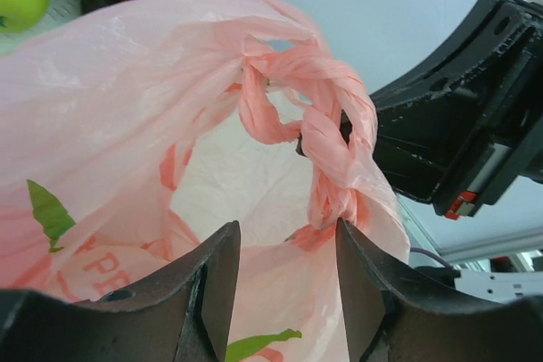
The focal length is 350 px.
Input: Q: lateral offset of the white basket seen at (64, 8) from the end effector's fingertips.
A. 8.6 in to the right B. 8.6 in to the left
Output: B
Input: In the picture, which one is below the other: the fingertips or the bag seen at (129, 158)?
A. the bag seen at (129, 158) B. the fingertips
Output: B
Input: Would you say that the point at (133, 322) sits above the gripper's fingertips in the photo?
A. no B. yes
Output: A
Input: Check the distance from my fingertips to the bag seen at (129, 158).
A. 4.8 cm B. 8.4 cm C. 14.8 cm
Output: B
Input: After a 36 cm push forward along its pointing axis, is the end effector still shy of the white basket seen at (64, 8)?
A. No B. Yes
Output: A
